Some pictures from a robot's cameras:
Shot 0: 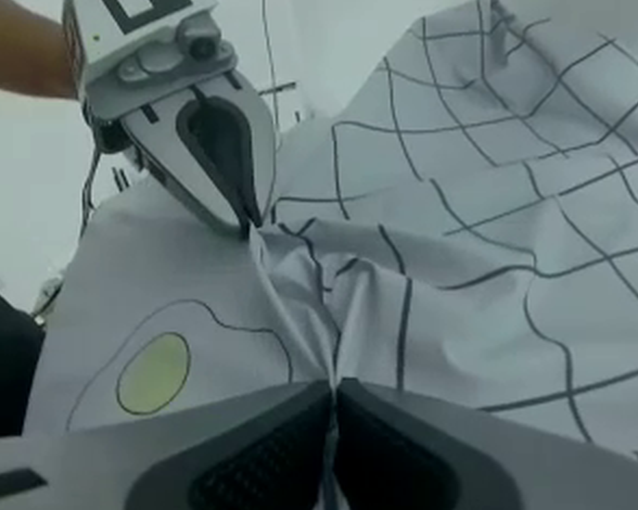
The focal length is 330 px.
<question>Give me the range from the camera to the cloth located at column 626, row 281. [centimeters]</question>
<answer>about 13.0 cm</answer>
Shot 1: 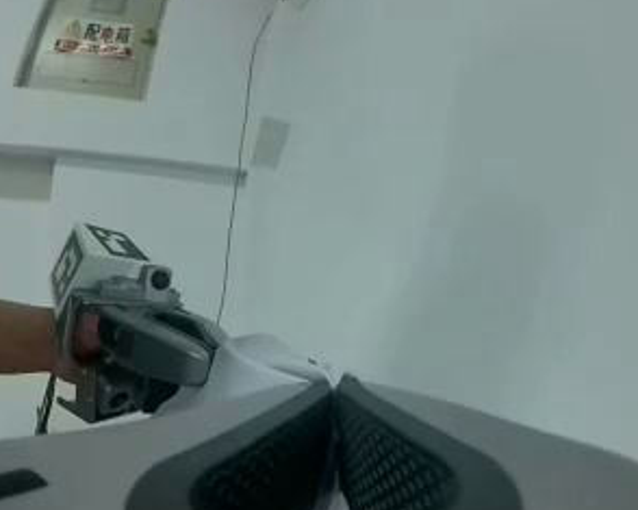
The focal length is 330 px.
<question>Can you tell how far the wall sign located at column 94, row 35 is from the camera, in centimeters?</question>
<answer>about 91.1 cm</answer>
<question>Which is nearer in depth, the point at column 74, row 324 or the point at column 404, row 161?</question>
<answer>the point at column 74, row 324</answer>
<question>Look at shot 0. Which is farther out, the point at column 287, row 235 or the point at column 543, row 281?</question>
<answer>the point at column 287, row 235</answer>
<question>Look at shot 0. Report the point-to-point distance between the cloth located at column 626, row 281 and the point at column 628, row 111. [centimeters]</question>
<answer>about 20.5 cm</answer>
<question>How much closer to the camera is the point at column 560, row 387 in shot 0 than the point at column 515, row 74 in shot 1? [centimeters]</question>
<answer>22.9 cm</answer>
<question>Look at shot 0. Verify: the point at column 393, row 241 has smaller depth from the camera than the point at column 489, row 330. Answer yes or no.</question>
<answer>no</answer>
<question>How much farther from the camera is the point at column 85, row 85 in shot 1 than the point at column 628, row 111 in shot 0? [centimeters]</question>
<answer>70.1 cm</answer>
